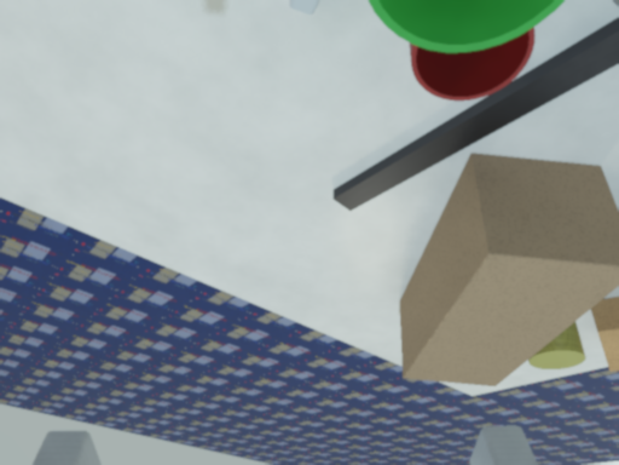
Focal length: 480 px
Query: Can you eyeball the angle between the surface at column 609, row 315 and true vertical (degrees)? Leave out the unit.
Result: 0
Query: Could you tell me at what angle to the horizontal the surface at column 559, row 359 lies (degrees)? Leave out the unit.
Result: 0
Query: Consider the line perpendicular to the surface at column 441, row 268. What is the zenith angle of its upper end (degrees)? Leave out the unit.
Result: 90
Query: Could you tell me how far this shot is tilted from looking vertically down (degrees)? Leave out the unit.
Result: 55
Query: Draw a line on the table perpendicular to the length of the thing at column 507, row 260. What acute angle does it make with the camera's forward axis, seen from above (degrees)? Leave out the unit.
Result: 86
